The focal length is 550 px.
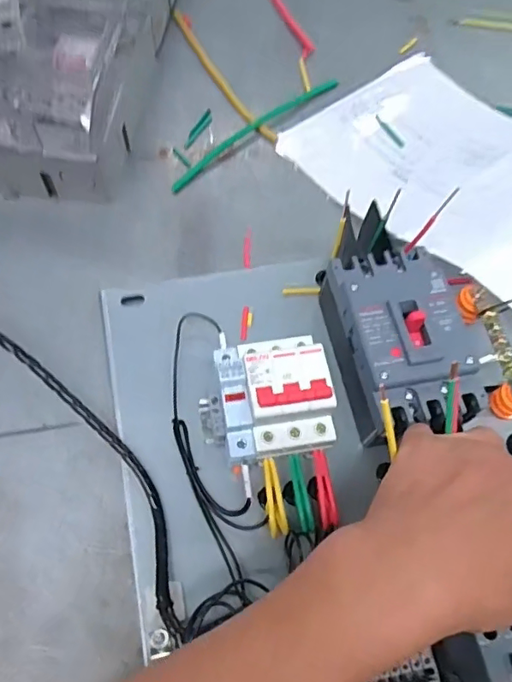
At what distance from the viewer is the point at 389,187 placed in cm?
51.7

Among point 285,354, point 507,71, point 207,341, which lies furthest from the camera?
point 507,71

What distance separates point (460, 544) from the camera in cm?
24.7

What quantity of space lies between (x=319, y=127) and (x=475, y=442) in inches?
14.73

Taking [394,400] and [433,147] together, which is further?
[433,147]

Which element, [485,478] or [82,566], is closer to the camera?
[485,478]

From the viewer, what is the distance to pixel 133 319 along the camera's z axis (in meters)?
0.437

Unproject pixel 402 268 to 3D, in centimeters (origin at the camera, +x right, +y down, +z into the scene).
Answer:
(10.8, -5.3, 40.8)

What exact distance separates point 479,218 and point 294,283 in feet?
0.551

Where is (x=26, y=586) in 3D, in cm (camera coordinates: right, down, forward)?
(-15.3, 16.3, 35.5)

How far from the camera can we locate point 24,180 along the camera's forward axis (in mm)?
490

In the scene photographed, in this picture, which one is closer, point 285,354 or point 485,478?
point 485,478

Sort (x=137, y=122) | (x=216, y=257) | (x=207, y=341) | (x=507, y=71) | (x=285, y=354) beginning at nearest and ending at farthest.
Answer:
(x=285, y=354)
(x=207, y=341)
(x=216, y=257)
(x=137, y=122)
(x=507, y=71)

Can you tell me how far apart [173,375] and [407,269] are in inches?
7.50

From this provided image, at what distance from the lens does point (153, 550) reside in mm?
362

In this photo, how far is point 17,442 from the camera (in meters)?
0.396

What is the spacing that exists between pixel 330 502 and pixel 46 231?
1.118ft

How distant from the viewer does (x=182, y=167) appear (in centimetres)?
52.8

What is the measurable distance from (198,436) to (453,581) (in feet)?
0.690

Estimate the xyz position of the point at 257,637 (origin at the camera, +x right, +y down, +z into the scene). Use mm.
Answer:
(0, 129, 236)

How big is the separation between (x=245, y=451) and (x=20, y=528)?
0.166 metres

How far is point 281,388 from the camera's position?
351 millimetres

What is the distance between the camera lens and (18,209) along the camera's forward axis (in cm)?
50.0
